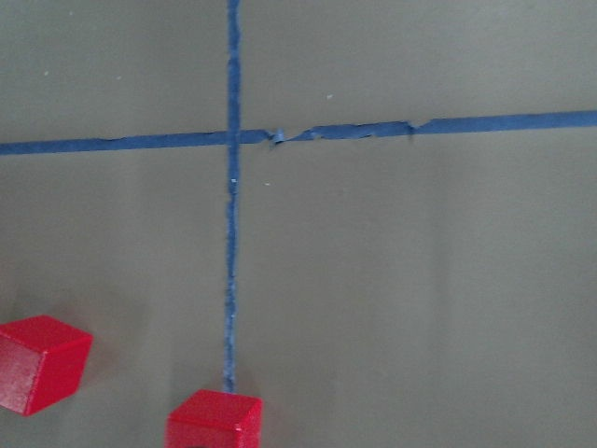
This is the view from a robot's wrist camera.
In this image, is pixel [236, 238] over 0.5 m away from the camera?
Answer: No.
Pixel [6, 154] or pixel [277, 332], which one's closer?
Answer: Pixel [277, 332].
Tell me the distance from the viewpoint to pixel [319, 97].
Answer: About 0.308 m.
